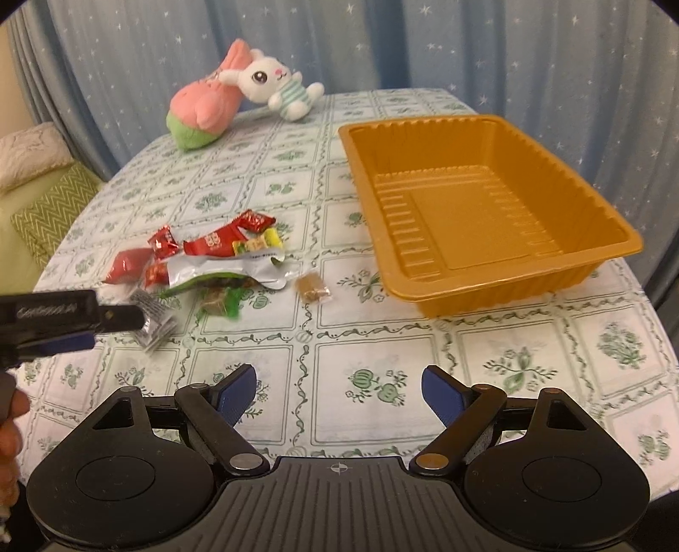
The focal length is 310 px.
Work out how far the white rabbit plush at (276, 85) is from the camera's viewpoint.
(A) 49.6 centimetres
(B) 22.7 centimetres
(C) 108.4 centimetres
(A)
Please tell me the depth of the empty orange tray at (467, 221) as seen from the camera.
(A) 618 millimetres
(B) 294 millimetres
(B)
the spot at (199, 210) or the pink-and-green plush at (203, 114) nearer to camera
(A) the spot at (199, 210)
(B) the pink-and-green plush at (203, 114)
(A)
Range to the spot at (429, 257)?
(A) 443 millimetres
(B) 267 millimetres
(B)
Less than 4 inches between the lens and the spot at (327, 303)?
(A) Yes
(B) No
(B)
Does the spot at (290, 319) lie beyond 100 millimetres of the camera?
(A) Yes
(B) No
(A)
